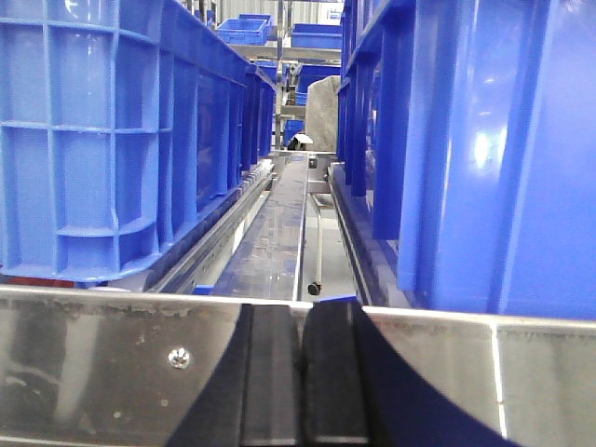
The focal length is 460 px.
> Is it the case that the point at x=539, y=352 is closer to the camera than the point at x=424, y=248? Answer yes or no.
Yes
> Tell me the distance from the viewpoint to the point at x=155, y=390. Answer in cm.
16.1 cm
> Compute the depth of the point at x=389, y=115 in camera coordinates. Answer in cm.
31.5 cm
> How far from the point at x=539, y=352 is the point at x=389, y=115, in cm?
18.6 cm
> Depth of the point at x=547, y=192 from the viewer, in cm?
19.6 cm
> Given the point at x=36, y=128 and the point at x=367, y=367, return the one closer to the camera.
The point at x=367, y=367
